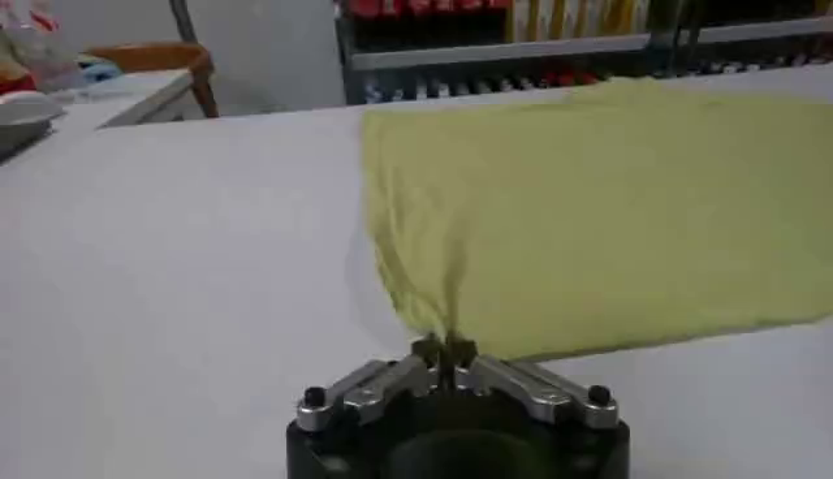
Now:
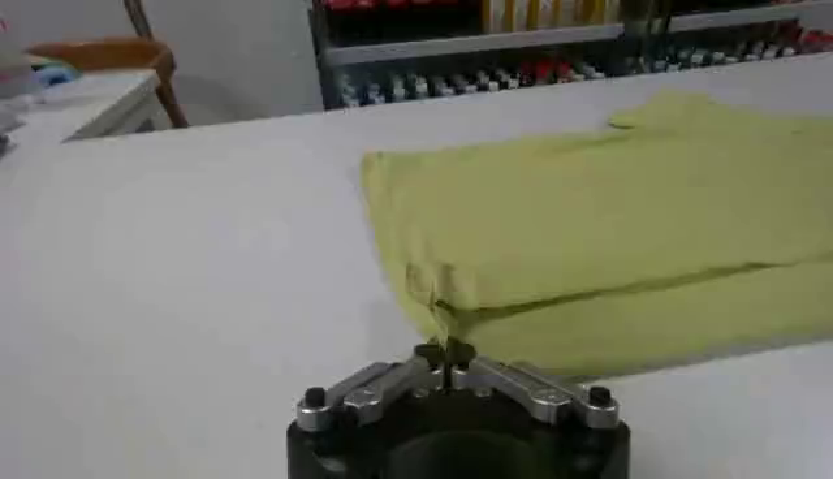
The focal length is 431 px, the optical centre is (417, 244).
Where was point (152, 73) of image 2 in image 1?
[188, 72]
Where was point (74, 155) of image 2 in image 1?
[105, 140]
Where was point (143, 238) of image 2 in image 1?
[149, 211]
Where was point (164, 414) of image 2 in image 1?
[138, 351]
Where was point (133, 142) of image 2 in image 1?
[159, 130]
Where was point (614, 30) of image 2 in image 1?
[641, 41]
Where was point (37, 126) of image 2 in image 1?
[76, 115]
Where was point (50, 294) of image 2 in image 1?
[62, 252]
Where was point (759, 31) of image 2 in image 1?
[800, 46]
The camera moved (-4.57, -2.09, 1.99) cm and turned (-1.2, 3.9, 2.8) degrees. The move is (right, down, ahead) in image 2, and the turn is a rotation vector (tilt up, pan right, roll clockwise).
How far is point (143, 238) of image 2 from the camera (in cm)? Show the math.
In image 1: (149, 211)
Lens distortion: small
Without the rotation = (149, 211) rotated by (1.2, -3.9, -2.8) degrees = (104, 215)
Parallax in x = 104 - 143 = -39 px
Pixels from centre = 104 - 417 = -313 px
Depth = (focal length * move right - pixels from centre * move ahead) / parallax = (431 * (-4.57) - (-313) * 1.99) / (-39) = (-1969.67 - (-622.87)) / (-39) = -1346.8 / (-39) = 34.5 cm
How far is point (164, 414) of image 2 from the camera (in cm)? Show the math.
In image 1: (138, 351)
Lens distortion: small
Without the rotation = (138, 351) rotated by (1.2, -3.9, -2.8) degrees = (102, 361)
Parallax in x = 102 - 164 = -62 px
Pixels from centre = 102 - 417 = -315 px
Depth = (focal length * move right - pixels from centre * move ahead) / parallax = (431 * (-4.57) - (-315) * 1.99) / (-62) = (-1969.67 - (-626.85)) / (-62) = -1342.82 / (-62) = 21.7 cm
